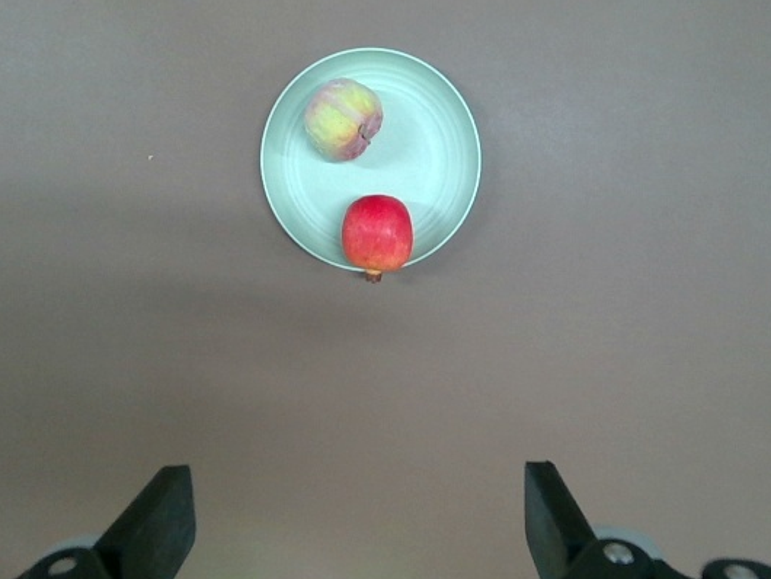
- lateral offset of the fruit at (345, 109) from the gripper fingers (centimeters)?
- Roughly 3.3 cm left.
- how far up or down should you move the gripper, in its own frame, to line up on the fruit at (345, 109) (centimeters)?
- Approximately 16.4 cm up.
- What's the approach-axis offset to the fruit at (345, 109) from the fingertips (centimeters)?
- About 38.1 cm along the axis.
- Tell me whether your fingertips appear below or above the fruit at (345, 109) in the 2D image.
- The fingertips appear below the fruit at (345, 109) in the 2D image.
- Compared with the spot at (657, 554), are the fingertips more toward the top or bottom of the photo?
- The fingertips are nearer the top of the photo than the spot at (657, 554).
